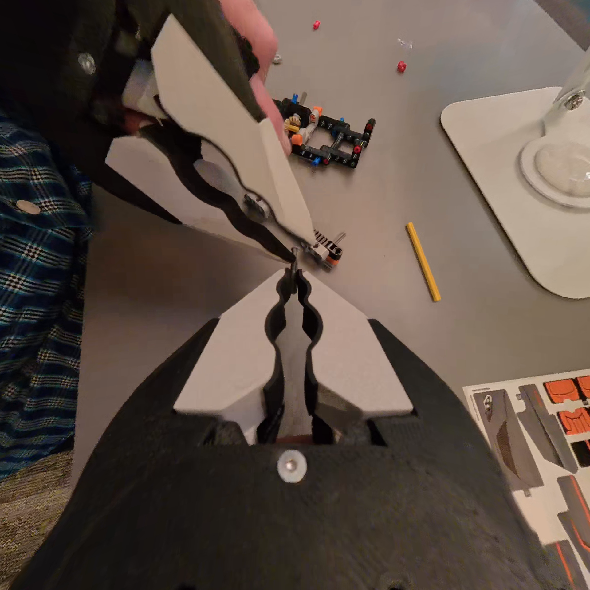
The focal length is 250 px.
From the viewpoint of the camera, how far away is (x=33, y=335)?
181 millimetres

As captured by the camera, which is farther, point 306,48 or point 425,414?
point 306,48

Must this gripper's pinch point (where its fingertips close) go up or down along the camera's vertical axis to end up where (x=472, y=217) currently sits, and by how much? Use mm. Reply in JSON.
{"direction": "up", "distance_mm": 54}

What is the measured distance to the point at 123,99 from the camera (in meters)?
0.106

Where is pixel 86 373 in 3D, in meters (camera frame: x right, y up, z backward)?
(-0.148, -0.056, -0.175)

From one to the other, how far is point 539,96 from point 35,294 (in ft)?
1.632

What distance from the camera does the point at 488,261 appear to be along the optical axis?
206 mm

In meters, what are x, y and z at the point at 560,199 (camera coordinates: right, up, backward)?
(0.233, 0.083, -0.216)

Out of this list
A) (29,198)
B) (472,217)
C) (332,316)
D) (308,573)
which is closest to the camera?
(308,573)

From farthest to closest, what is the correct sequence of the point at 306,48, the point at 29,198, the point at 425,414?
the point at 306,48
the point at 29,198
the point at 425,414

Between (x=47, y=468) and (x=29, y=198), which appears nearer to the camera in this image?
(x=29, y=198)

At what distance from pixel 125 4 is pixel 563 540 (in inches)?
12.85

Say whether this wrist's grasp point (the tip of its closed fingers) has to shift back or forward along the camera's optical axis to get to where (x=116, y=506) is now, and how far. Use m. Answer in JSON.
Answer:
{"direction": "back", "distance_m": 0.109}

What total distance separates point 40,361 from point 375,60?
458 mm

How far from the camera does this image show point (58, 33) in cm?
8.5

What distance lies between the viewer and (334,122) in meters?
0.248

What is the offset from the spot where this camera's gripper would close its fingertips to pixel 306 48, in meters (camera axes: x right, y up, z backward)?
(0.013, 0.288, -0.151)

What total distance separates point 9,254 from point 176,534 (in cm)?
19.3

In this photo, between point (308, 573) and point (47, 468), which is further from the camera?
point (47, 468)

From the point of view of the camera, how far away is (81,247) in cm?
21.3

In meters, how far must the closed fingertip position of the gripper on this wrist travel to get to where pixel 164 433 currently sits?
0.110

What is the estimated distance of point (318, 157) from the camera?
0.231m

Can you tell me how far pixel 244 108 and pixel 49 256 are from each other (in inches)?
6.38

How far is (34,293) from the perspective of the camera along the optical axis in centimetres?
16.1

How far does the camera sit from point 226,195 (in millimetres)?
136

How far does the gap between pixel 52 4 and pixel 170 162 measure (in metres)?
0.052

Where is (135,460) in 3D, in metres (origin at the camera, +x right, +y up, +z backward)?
(-0.034, -0.036, -0.054)
